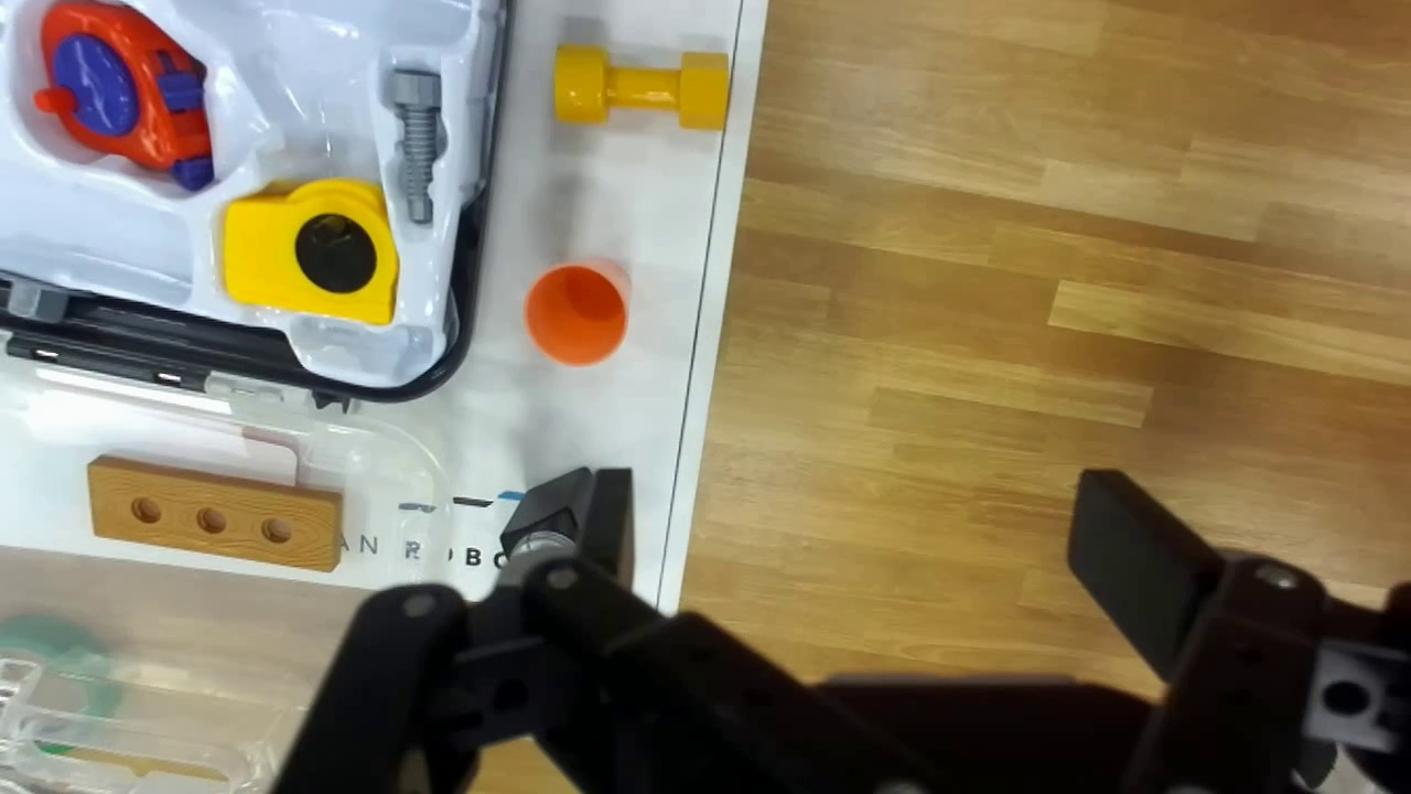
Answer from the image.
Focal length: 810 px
Q: distance camera the orange cup located at (575, 304)
Use centimetres. Use a full sentence.
A: The camera is separated from the orange cup located at (575, 304) by 34.8 cm.
Q: In the real world, how long is the wooden block located at (163, 505)? Use centimetres. Use a full sentence.
A: The physical length of the wooden block located at (163, 505) comes to roughly 11.4 cm.
Q: Quick check: how far is the orange cup located at (575, 304) from the wooden block located at (163, 505)? Use centimetres. Use a full sentence.
A: The distance from the orange cup located at (575, 304) to the wooden block located at (163, 505) is 21.7 cm.
Q: Along the viewing direction, how far away is the wooden block located at (163, 505)? Use centimetres. Use a full sentence.
A: The wooden block located at (163, 505) sits 37.5 cm from the camera.
